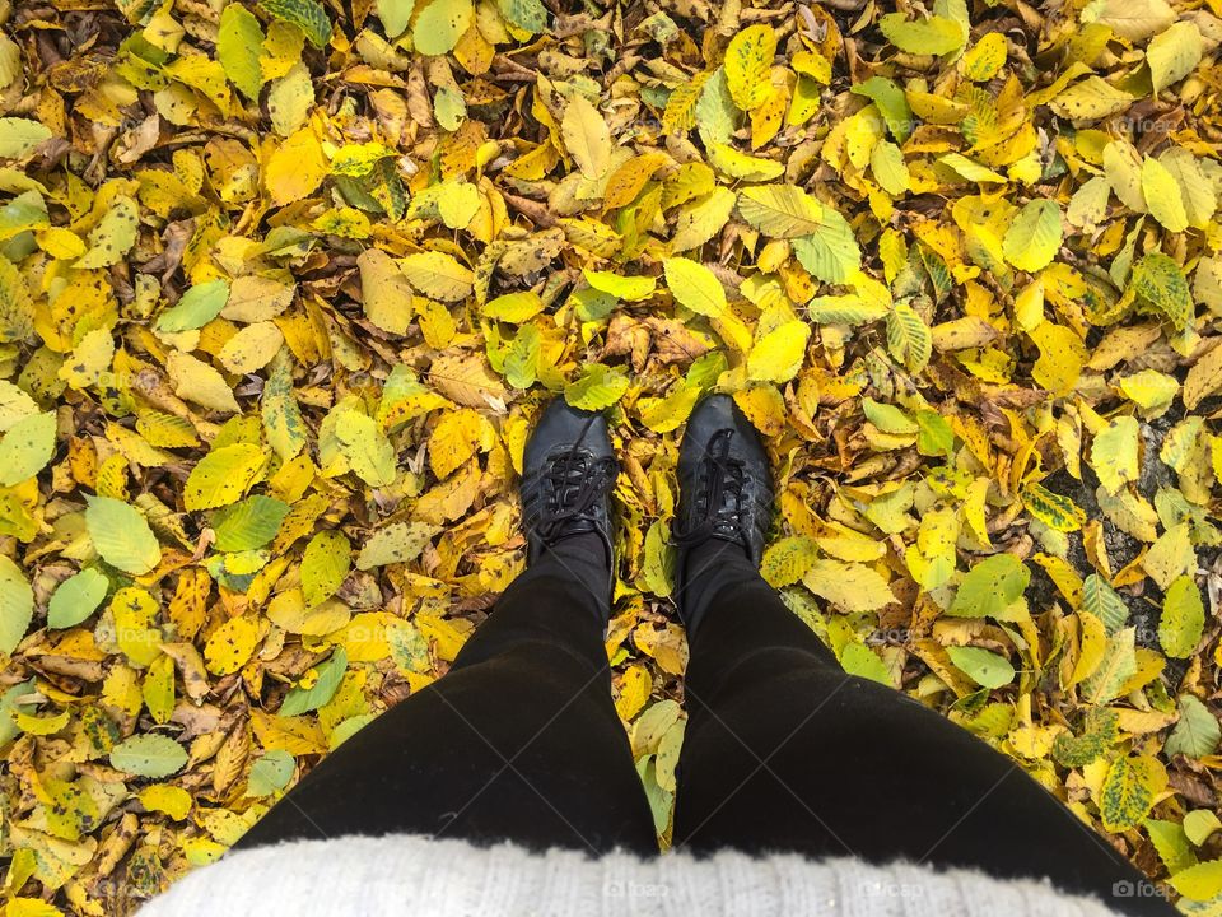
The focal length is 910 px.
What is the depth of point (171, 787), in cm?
90.4
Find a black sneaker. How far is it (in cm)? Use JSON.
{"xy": [722, 484], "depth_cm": 92.3}
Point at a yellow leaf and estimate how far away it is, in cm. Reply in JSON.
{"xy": [750, 65], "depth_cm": 90.1}
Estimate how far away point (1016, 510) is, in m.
0.907
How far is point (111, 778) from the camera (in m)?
0.909
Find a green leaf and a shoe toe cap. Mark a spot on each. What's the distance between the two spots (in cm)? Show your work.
Green leaf: at (283, 412), depth ≈ 91.4 cm
Shoe toe cap: at (565, 434), depth ≈ 93.8 cm
Offset in the image plane ≈ 28.3 cm
Depth offset = 93.8 - 91.4 = 2.4 cm
Total distance = √(offset in the image plane² + depth offset²) = √(28.3² + 2.4²) = 28.4 cm
